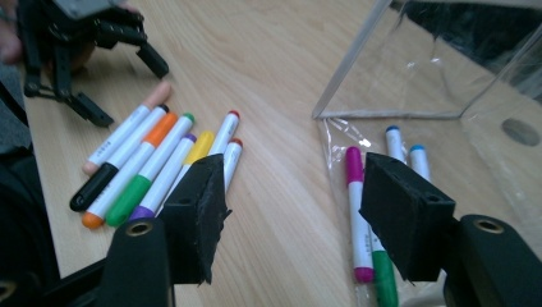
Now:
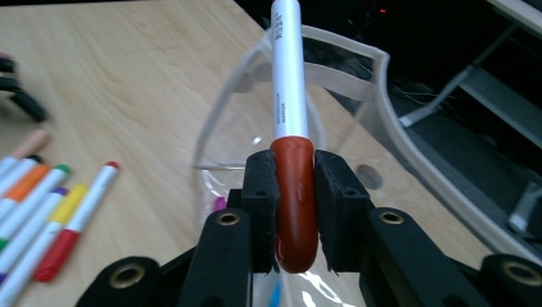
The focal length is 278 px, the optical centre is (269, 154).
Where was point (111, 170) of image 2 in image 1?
[234, 119]
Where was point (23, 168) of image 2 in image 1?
[155, 115]
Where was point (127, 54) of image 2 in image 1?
[228, 16]
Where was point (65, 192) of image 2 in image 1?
[194, 138]
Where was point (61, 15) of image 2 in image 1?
out of view
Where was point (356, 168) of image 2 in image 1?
[499, 121]
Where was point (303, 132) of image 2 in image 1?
moved
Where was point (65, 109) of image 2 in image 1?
[181, 66]
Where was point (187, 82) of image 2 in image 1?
[290, 39]
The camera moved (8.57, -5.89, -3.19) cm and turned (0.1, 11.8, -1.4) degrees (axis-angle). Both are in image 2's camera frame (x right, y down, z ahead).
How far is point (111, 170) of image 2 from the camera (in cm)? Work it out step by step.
Match in image 1: (234, 119)
Lens distortion: small
With the camera's turn undone = (234, 119) rotated by (-0.1, -11.8, 1.4) degrees = (174, 116)
Parallax in x = 174 − 111 = 63 px
Pixels from centre = 174 − 269 = -95 px
Depth = (focal length × move right − pixels from centre × move ahead) ÷ parallax = (278 × 8.57 − (-95) × (-3.19)) ÷ 63 = (2382.46 − 303.05) ÷ 63 = 2079.41 ÷ 63 = 33.0 cm
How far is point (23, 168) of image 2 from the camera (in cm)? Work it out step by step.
Match in image 1: (155, 115)
Lens distortion: small
With the camera's turn undone = (155, 115) rotated by (-0.1, -11.8, 1.4) degrees = (82, 107)
Parallax in y = 107 − 168 = -61 px
Pixels from centre = 107 − 154 = -47 px
Depth = (focal length × move down − pixels from centre × move ahead) ÷ parallax = (278 × (-5.89) − (-47) × (-3.19)) ÷ (-61) = (-1637.42 − 149.93) ÷ (-61) = -1787.35 ÷ (-61) = 29.3 cm
